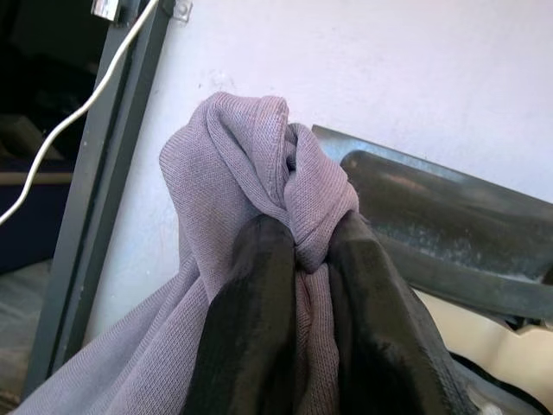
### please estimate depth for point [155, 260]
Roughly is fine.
72 centimeters.

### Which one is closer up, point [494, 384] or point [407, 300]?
Point [407, 300].

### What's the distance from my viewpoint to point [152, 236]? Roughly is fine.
72 centimeters.

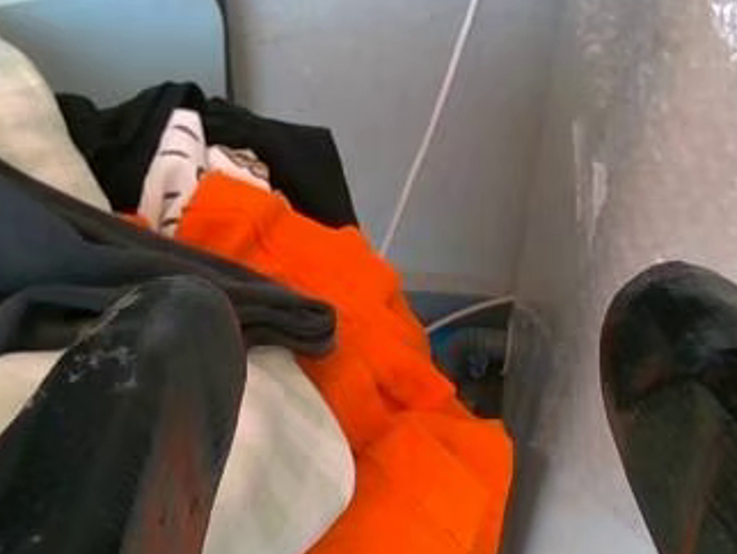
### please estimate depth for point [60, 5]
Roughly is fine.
47 centimeters.

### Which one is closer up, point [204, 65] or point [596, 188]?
Point [596, 188].

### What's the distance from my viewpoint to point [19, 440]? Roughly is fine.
7 centimeters.

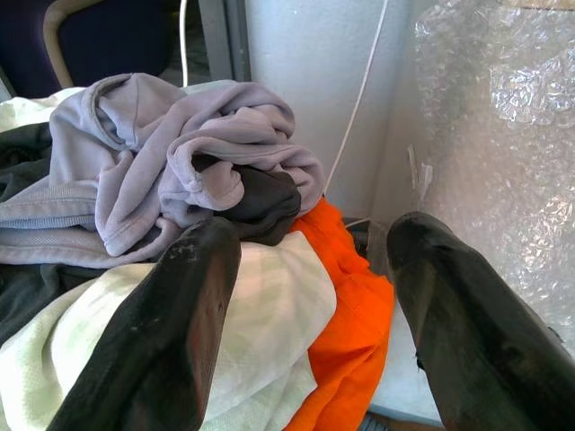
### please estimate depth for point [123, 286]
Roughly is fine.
16 centimeters.

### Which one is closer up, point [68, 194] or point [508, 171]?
Point [68, 194].

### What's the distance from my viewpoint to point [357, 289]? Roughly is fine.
26 centimeters.

